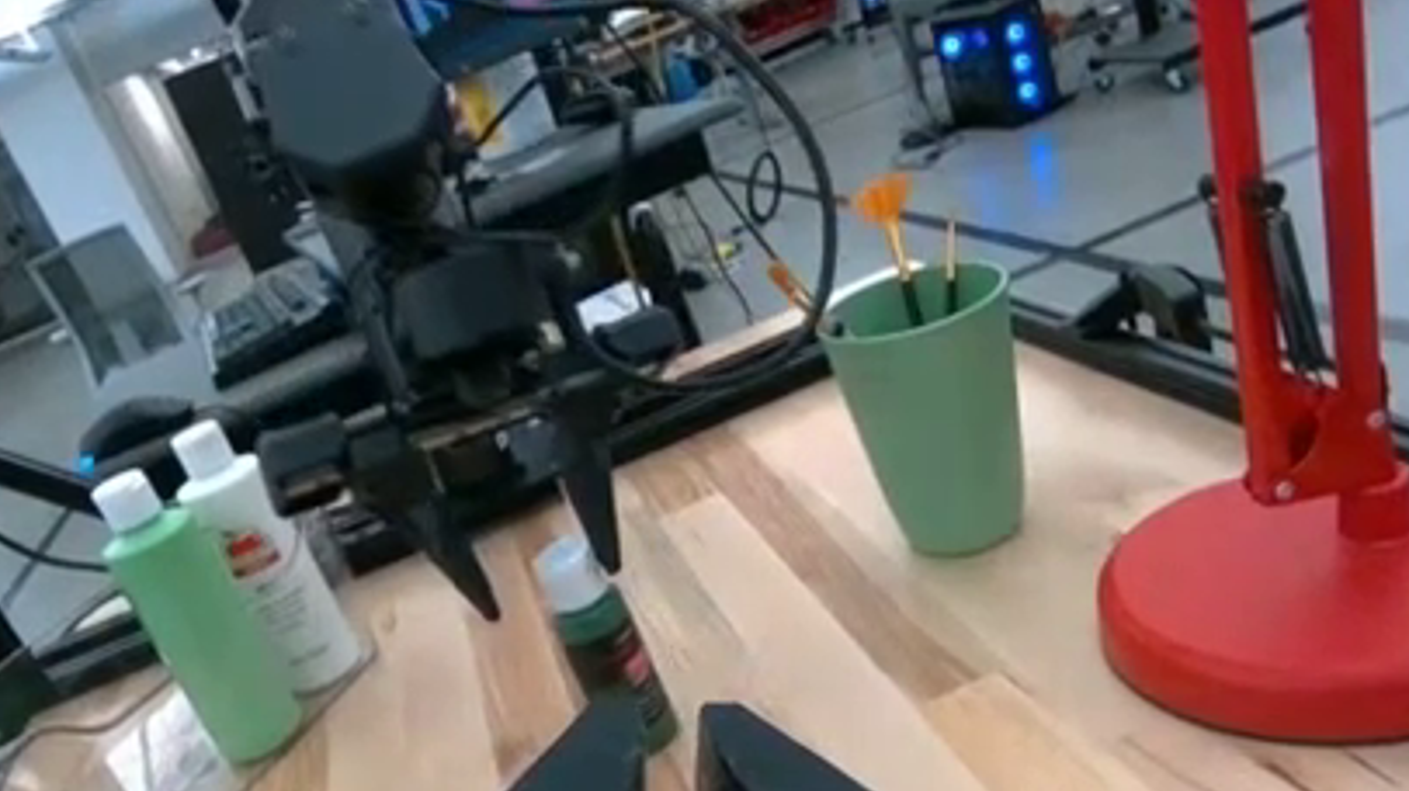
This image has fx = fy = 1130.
From the image, the width of the bottle at (x=161, y=553) is estimated at 4.9 centimetres.
Physically, the bottle at (x=161, y=553) is about 17.0 centimetres in length.
